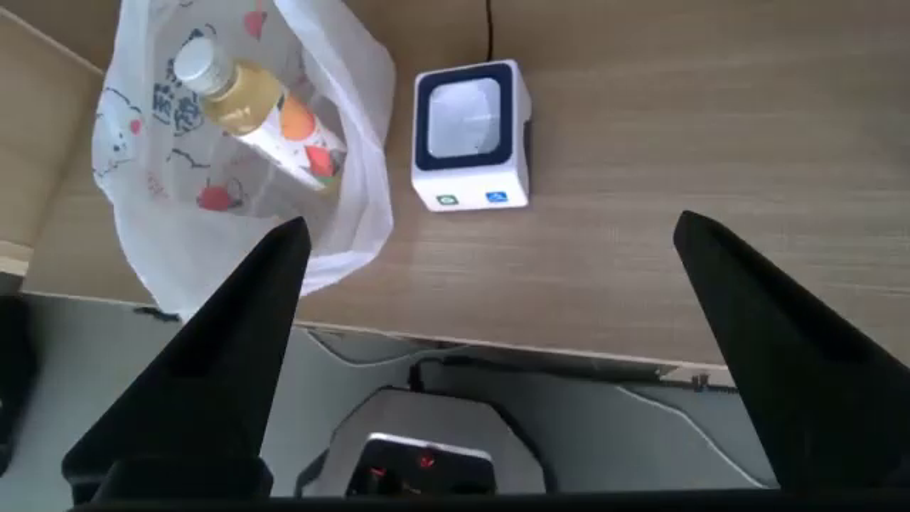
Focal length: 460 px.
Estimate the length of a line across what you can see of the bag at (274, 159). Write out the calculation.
Real size: about 23.9 cm
Edges: (93, 159), (384, 159)
Size in pixels = 384 - 93 = 291 px
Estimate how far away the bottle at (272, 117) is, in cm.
38.6
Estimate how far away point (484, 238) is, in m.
0.42
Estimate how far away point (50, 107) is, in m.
0.64
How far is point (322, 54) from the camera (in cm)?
38.9
